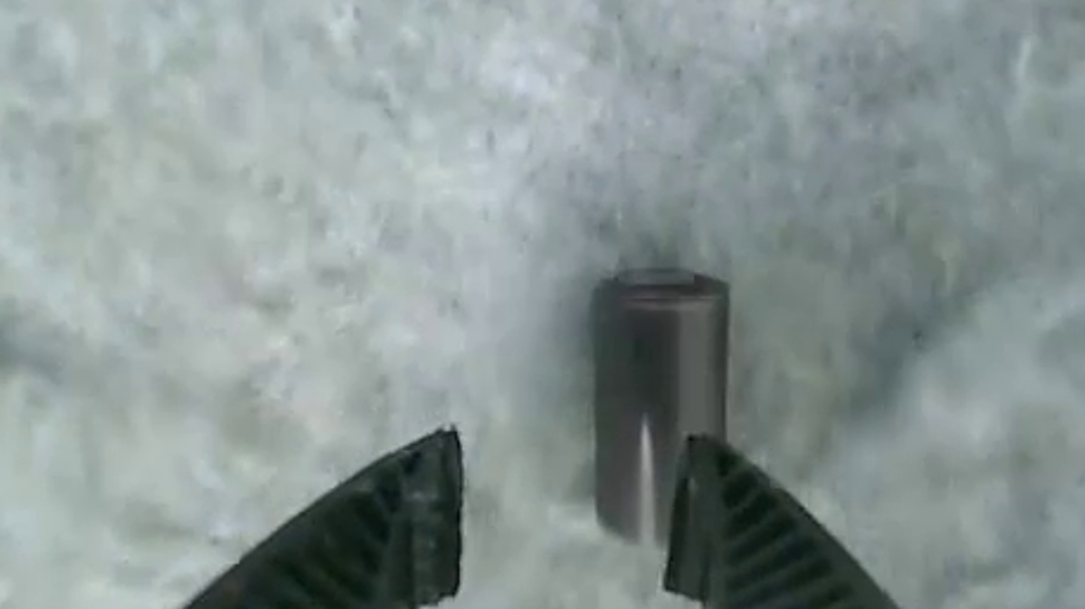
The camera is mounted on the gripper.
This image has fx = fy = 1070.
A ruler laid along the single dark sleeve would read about 3.8 centimetres.
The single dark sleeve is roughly 1.8 centimetres across.
